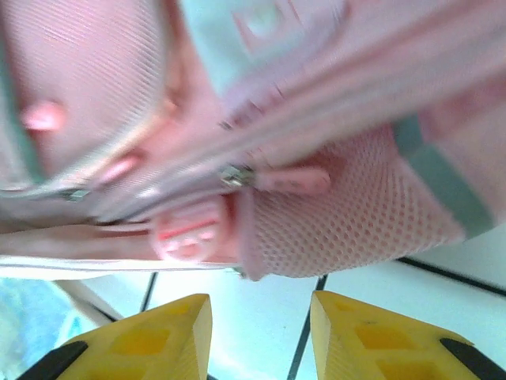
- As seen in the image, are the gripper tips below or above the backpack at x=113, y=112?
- below
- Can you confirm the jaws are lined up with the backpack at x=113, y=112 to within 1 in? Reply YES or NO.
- NO
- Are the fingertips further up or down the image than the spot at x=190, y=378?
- up
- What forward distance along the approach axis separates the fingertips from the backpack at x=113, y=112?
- 7.8 cm
